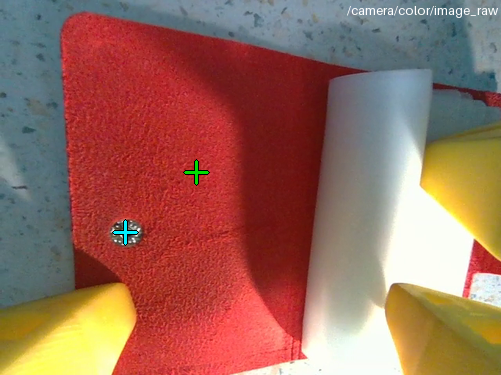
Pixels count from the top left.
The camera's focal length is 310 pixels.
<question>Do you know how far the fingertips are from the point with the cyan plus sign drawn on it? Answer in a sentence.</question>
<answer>From the end effector fingertips to the point with the cyan plus sign drawn on it it is 43 mm.</answer>
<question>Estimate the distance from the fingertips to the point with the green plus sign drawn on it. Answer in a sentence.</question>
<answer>The point with the green plus sign drawn on it sits 42 mm from the gripper's fingertips.</answer>
